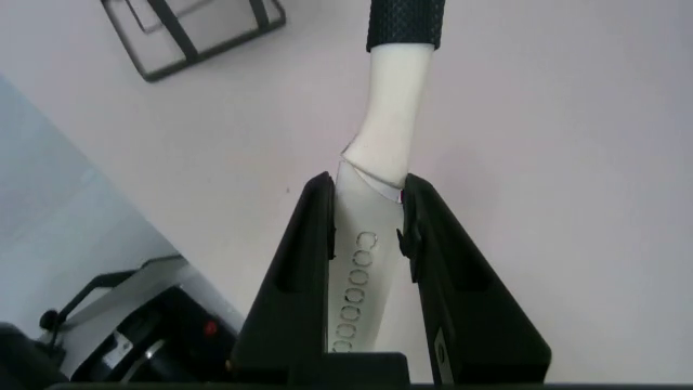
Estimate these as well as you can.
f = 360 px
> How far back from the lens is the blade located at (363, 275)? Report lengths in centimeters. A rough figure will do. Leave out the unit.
13
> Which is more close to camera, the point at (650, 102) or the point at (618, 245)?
point at (618, 245)
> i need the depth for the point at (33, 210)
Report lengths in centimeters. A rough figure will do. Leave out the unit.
109
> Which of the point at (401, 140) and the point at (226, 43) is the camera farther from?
point at (226, 43)
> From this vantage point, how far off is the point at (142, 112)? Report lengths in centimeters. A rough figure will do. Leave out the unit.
32
